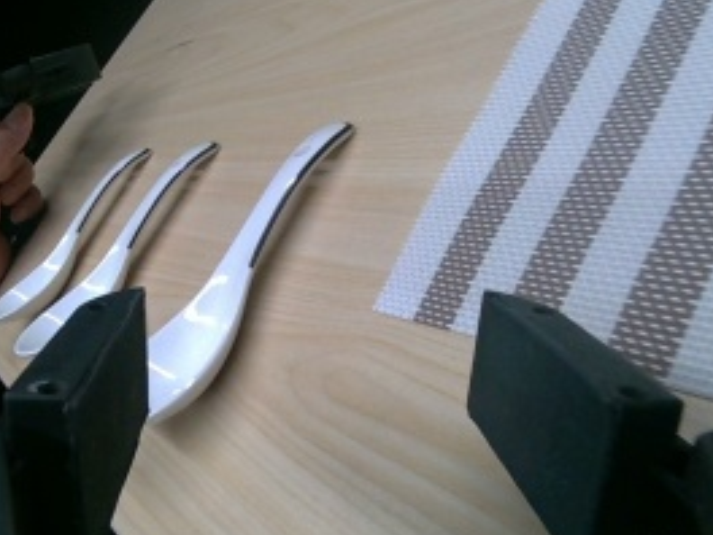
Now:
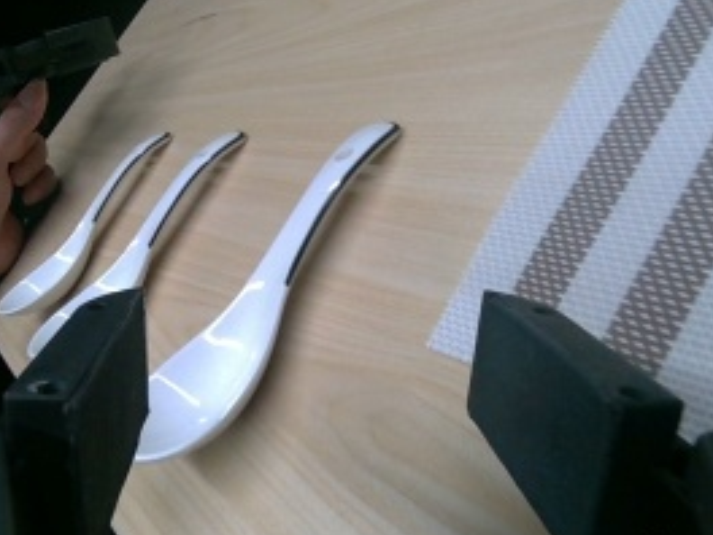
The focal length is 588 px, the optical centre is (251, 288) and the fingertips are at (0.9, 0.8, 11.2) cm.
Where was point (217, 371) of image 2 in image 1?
[190, 348]
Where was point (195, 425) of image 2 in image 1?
[169, 396]
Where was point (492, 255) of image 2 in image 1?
[429, 227]
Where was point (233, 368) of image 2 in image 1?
[204, 345]
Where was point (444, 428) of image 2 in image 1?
[387, 376]
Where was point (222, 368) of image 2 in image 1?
[195, 345]
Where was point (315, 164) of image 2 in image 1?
[277, 164]
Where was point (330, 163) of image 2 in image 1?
[289, 161]
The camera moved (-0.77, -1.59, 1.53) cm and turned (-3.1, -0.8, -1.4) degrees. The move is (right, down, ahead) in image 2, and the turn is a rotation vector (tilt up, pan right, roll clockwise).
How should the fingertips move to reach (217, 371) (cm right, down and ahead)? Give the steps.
Match in image 1: (190, 348)
Lens distortion: small
Without the rotation = (190, 348) rotated by (3.1, 0.8, 1.4) degrees = (197, 315)
Parallax in y = 315 - 371 = -56 px
Pixels from centre = 315 - 288 = 27 px
Depth = (focal length * move down - pixels from centre * move ahead) / parallax = (588 * (-1.59) - 27 * 1.53) / (-56) = (-934.92 - 41.31) / (-56) = -976.23 / (-56) = 17.4 cm
Right of the camera = (x - centre x) * depth / focal length = (217 - 251) * 17.4 / 588 = -1.0 cm
Down from the camera = (y - centre y) * depth / focal length = (371 - 288) * 17.4 / 588 = 2.5 cm
Offset = (right, down, depth) - fingertips = (-1.0, 2.5, 17.4) - (0.9, 0.8, 11.2) = (-1.9, 1.7, 6.2) cm
Is that point where the fingertips would close? no
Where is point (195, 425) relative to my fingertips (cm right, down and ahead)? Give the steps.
Match in image 1: (169, 396)
Lens distortion: small
Without the rotation = (169, 396) rotated by (3.1, 0.8, 1.4) degrees = (176, 361)
Parallax in y = 361 - 425 = -64 px
Pixels from centre = 361 - 288 = 73 px
Depth = (focal length * move down - pixels from centre * move ahead) / parallax = (588 * (-1.59) - 73 * 1.53) / (-64) = (-934.92 - 111.69) / (-64) = -1046.61 / (-64) = 16.4 cm
Right of the camera = (x - centre x) * depth / focal length = (195 - 251) * 16.4 / 588 = -1.6 cm
Down from the camera = (y - centre y) * depth / focal length = (425 - 288) * 16.4 / 588 = 3.8 cm
Offset = (right, down, depth) - fingertips = (-1.6, 3.8, 16.4) - (0.9, 0.8, 11.2) = (-2.5, 3.0, 5.2) cm
Is that point where the fingertips would close? no
